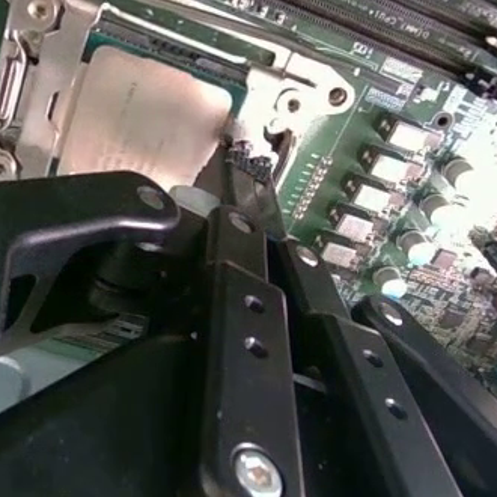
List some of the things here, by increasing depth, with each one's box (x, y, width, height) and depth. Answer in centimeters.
- cylindrical capacitor: [443, 158, 33, 36], 17.0 cm
- cylindrical capacitor: [419, 194, 40, 33], 17.5 cm
- cylindrical capacitor: [398, 230, 39, 37], 18.1 cm
- cylindrical capacitor: [372, 267, 35, 33], 18.7 cm

